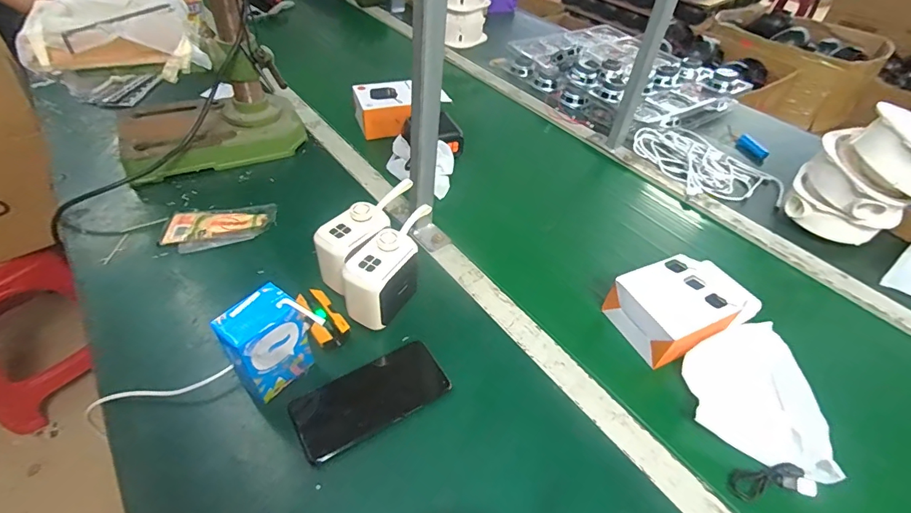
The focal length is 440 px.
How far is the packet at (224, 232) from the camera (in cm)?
62.3
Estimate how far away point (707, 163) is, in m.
0.792
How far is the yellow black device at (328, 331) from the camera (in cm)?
51.2
